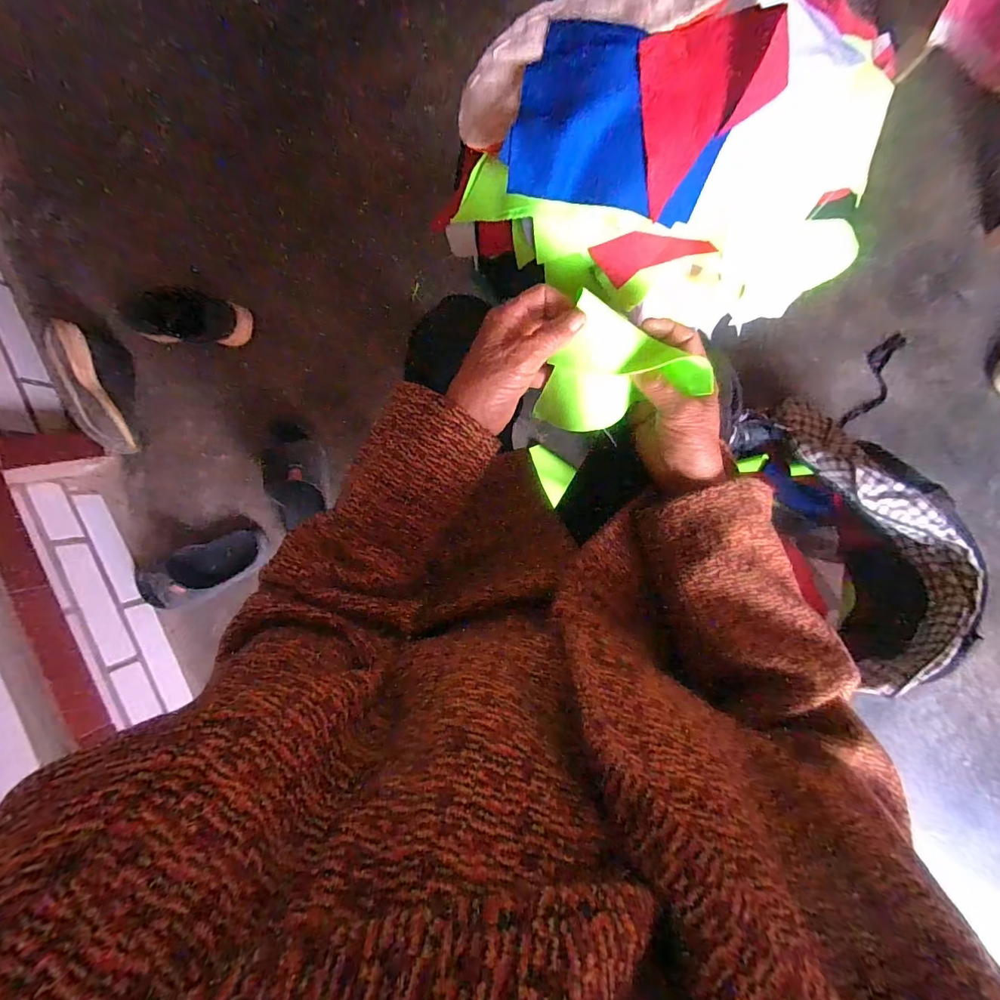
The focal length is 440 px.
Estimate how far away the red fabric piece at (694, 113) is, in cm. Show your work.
Edge pixels: (656, 34), (656, 219)
Actual size ≈ 13.3 cm
Size in pixels = 219 − 34 = 185 px
Depth = focal length × actual size ÷ size in pixels = 440 × 13.3 ÷ 185 = 31.6 cm
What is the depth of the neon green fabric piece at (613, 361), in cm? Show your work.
Edge pixels: (576, 305), (716, 383)
Actual size ≈ 12.4 cm
Size in pixels = √((716 − 576)² + (383 − 305)²) = 160 px
Depth = focal length × actual size ÷ size in pixels = 440 × 12.4 ÷ 160 = 34.1 cm
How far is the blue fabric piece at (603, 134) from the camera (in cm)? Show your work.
Edge pixels: (519, 106), (721, 144)
Actual size ≈ 15.8 cm
Size in pixels = √((721 − 519)² + (144 − 106)²) = 206 px
Depth = focal length × actual size ÷ size in pixels = 440 × 15.8 ÷ 206 = 33.7 cm
